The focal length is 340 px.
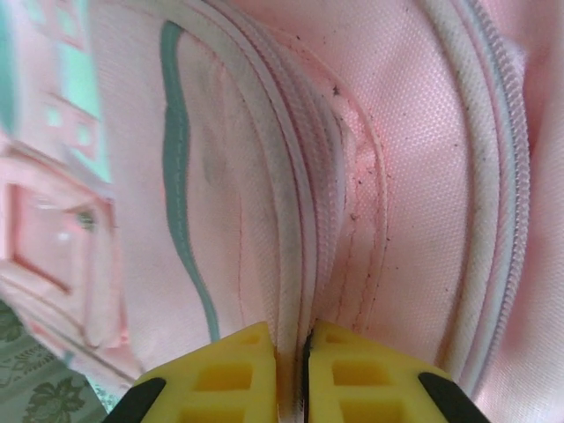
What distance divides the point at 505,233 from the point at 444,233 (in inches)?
0.57

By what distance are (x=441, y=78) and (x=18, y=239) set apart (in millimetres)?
318

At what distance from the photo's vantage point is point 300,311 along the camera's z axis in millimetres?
83

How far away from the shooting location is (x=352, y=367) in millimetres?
70

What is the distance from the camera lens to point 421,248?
96 millimetres

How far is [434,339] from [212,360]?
0.066 metres

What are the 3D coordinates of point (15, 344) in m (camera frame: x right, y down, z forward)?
(-0.378, 0.185, 0.476)

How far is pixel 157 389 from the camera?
0.061 metres

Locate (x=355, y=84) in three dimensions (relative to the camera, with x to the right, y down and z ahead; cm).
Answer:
(1.9, -3.5, 9.3)

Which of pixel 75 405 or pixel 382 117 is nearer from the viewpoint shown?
pixel 382 117

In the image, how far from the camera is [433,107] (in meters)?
0.085

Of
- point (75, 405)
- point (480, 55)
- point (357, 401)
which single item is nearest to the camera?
point (357, 401)

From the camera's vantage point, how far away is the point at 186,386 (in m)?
0.064

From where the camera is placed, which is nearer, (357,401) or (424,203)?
(357,401)

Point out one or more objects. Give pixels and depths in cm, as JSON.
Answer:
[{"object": "backpack", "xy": [423, 176], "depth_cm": 9.1}]

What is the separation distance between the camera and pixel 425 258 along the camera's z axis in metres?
0.096

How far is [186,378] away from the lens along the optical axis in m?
0.066
